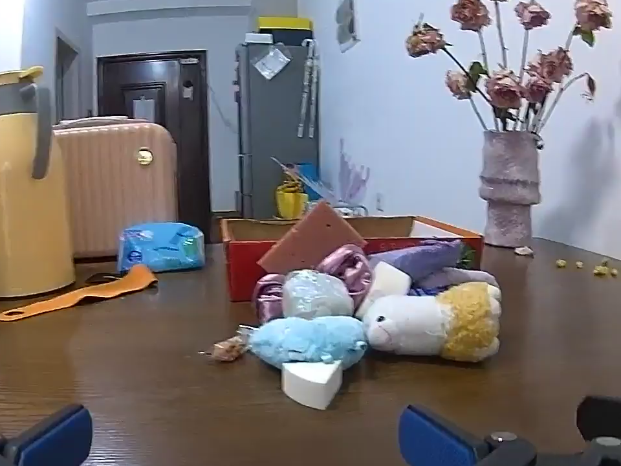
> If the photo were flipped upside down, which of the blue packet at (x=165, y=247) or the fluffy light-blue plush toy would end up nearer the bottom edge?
The blue packet
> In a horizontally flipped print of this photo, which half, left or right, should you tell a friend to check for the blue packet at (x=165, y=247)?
Right
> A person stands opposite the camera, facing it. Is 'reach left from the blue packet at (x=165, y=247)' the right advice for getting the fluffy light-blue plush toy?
Yes
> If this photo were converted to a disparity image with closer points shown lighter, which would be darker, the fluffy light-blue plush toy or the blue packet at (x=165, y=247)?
The blue packet
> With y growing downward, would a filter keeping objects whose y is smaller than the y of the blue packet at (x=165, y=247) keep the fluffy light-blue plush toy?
No
